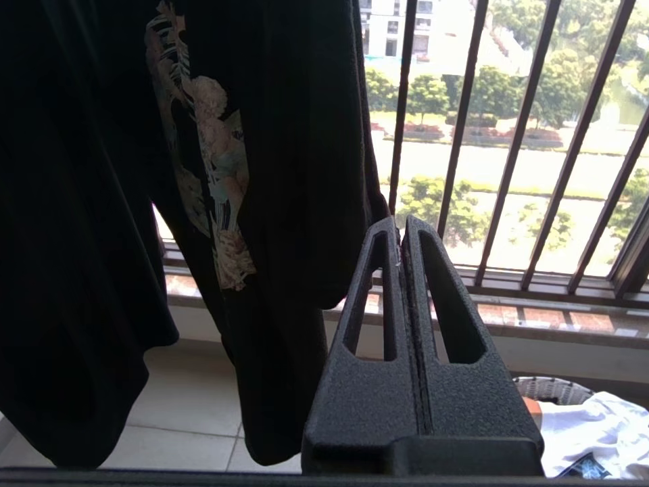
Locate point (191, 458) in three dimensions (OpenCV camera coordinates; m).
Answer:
(-0.374, 0.608, 1.261)

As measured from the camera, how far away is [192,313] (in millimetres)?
1370

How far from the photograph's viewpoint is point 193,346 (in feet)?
4.926

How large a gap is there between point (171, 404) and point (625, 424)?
48.04 inches

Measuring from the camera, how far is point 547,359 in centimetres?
127.2

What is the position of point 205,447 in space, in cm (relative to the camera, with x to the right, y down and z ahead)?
(-34.3, 58.7, 128.5)

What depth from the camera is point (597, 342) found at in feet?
3.902

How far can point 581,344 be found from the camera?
1204mm

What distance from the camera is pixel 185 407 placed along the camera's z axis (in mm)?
1376

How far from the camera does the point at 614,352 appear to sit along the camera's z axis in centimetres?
120.9

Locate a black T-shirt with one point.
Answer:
(96, 168)

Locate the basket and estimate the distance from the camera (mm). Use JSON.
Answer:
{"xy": [554, 388], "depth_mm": 969}

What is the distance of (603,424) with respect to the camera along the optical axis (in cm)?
85.5
